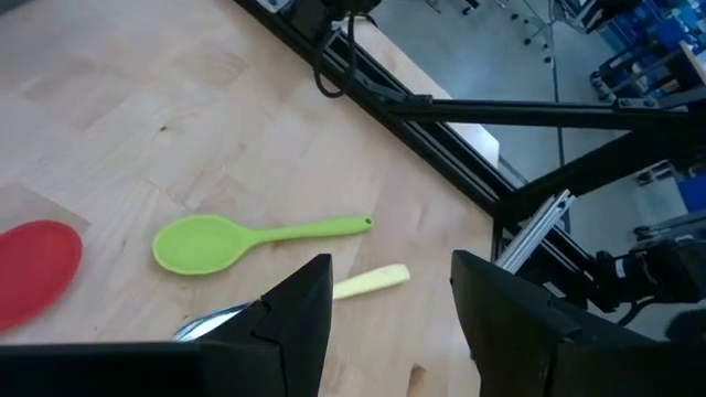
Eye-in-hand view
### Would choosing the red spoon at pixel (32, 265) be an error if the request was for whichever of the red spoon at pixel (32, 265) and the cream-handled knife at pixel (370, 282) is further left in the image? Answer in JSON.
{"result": "no"}

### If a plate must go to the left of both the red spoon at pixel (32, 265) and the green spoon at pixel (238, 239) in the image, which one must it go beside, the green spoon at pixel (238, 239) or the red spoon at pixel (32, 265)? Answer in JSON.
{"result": "the red spoon"}

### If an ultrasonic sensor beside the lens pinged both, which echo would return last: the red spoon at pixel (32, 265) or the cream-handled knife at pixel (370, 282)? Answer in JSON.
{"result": "the cream-handled knife"}

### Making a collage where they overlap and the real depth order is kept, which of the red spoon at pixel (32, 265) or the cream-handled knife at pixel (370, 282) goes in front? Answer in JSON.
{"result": "the red spoon"}

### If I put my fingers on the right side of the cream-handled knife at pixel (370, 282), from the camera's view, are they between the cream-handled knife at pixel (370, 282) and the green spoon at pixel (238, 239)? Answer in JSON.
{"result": "no"}

